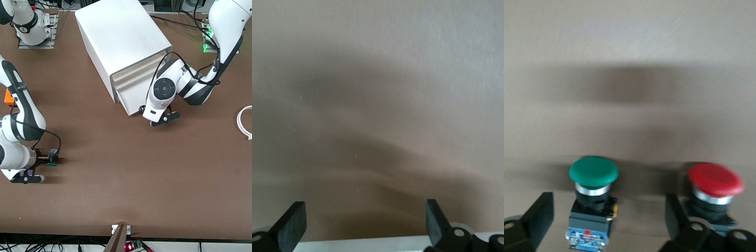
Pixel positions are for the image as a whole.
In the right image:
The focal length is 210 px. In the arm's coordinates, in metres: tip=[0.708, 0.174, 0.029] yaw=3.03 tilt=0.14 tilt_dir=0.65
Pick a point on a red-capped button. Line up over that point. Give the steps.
Red-capped button: pixel (715, 191)
Spot straight below the gripper: (616, 181)
Gap right in the picture ~ 0.079 m
Gap up in the picture ~ 0.011 m, after correcting for the viewing angle (in raw pixels, the point is below the landing spot)
Picture right, in the arm's axes = (cos(yaw), sin(yaw)) = (cos(3.03), sin(3.03)) = (-0.994, 0.111)
Picture up, in the arm's axes = (-sin(yaw), cos(yaw)) = (-0.111, -0.994)
Move = gap right * picture right + gap up * picture up = 0.079 * (-0.994, 0.111) + 0.011 * (-0.111, -0.994) = (-0.080, -0.002) m
New position = tip + move = (0.708, 0.174) + (-0.080, -0.002) = (0.628, 0.172) m
Distance to move = sqrt((-0.080)**2 + (-0.002)**2) = 0.080 m
Lined up to begin with (within 0.02 m)? 0.080 >= 0.02, so no
